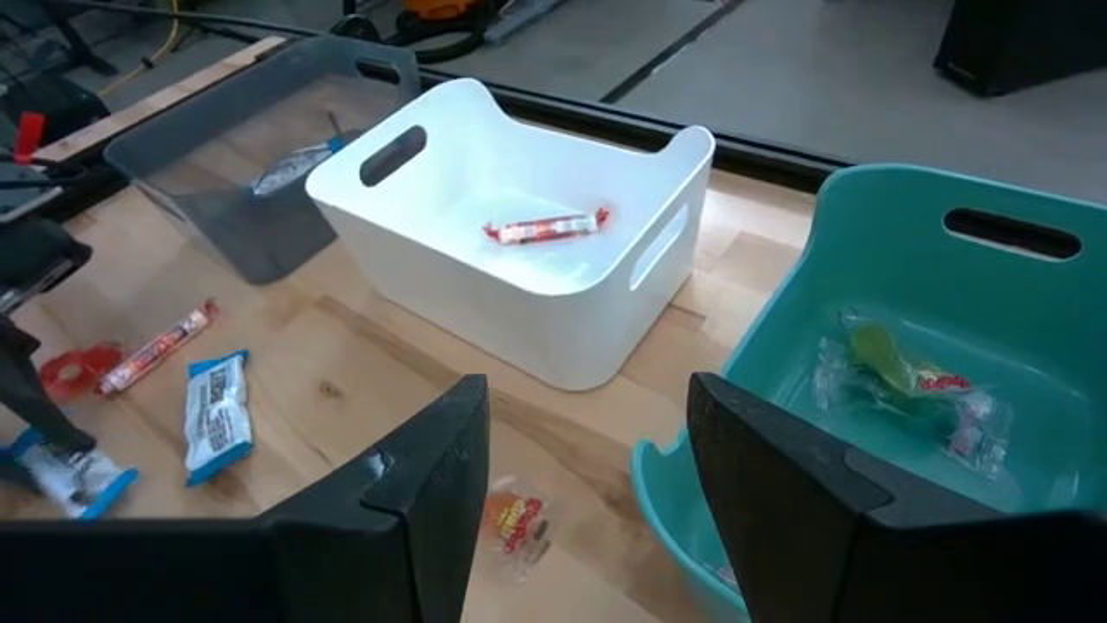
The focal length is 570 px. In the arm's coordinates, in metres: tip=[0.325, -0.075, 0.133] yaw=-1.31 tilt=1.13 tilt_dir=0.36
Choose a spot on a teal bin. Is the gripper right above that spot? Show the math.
Teal bin: at (969, 346)
Spot straight below the gripper: (650, 618)
Offset right in the picture ~ 0.161 m
Offset up in the picture ~ 0.107 m
Picture right, in the arm's axes = (cos(yaw), sin(yaw)) = (cos(-1.31), sin(-1.31)) = (0.258, -0.966)
Picture up, in the arm's axes = (-sin(yaw), cos(yaw)) = (0.966, 0.258)
Move = offset right * picture right + offset up * picture up = 0.161 * (0.258, -0.966) + 0.107 * (0.966, 0.258) = (0.145, -0.128) m
Target = tip + move = (0.325, -0.075) + (0.145, -0.128) = (0.470, -0.203) m
Length of the move = sqrt(0.145**2 + (-0.128)**2) = 0.193 m
Lined up (within 0.02 m)? 0.193 >= 0.02, so no
